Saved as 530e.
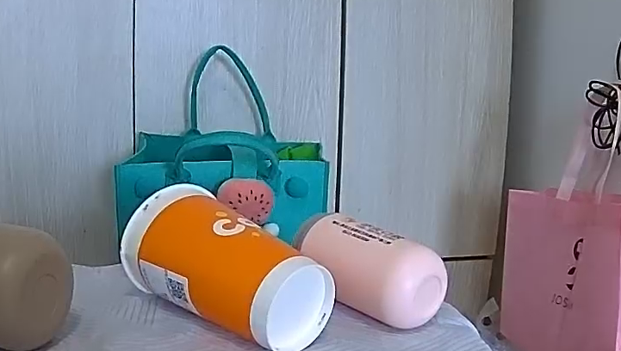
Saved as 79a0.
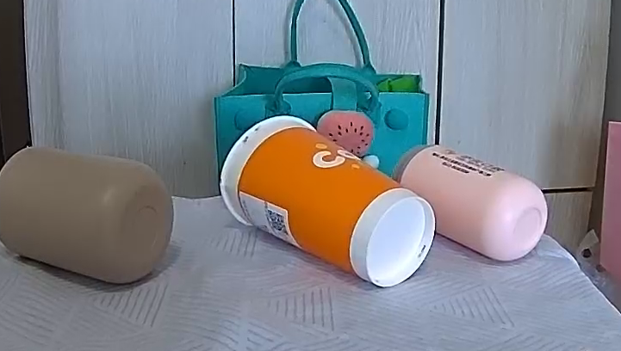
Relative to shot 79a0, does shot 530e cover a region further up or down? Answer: up
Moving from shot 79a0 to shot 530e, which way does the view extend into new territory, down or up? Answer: up
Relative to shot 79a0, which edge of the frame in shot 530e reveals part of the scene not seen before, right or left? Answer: right
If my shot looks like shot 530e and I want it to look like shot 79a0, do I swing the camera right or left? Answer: left
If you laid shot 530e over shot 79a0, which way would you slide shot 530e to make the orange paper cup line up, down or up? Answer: up
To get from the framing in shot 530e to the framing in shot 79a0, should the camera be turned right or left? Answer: left
